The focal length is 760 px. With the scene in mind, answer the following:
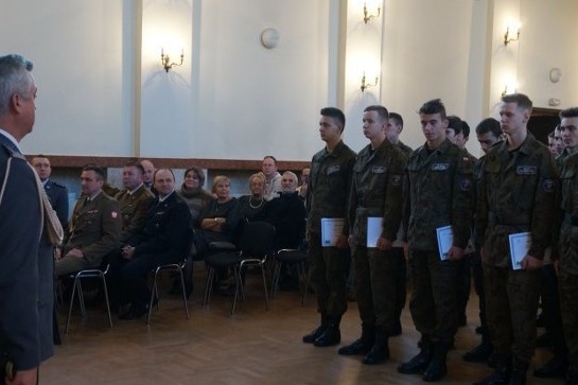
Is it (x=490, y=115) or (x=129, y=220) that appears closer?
(x=129, y=220)

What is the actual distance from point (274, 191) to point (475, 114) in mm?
4941

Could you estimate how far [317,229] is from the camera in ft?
18.4

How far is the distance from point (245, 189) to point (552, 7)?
6.44m

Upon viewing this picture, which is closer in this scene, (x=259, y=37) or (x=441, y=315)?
(x=441, y=315)

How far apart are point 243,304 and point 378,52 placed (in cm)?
479

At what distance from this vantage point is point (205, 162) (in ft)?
30.0

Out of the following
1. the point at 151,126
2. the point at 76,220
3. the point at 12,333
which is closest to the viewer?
the point at 12,333

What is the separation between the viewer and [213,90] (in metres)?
9.34

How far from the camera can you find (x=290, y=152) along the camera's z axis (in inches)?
395

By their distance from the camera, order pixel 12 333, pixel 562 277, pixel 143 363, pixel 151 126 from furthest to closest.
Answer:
1. pixel 151 126
2. pixel 143 363
3. pixel 562 277
4. pixel 12 333

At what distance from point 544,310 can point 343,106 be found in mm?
5308

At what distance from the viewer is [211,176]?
9.46 m

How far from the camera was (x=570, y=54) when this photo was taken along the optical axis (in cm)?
1298

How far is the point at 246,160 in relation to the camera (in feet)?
31.3

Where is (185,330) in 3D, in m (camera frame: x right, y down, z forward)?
(-0.83, 1.10, 6.12)

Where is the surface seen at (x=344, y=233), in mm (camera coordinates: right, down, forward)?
(395, 296, 5436)

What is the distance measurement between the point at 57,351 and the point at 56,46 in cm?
400

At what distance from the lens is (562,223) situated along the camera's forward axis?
4294 millimetres

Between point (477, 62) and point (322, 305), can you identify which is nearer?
point (322, 305)

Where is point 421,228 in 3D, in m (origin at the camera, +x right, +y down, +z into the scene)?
(0.85, 0.23, 4.87)

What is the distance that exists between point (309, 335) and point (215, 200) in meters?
2.50

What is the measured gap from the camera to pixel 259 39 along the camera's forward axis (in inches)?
381
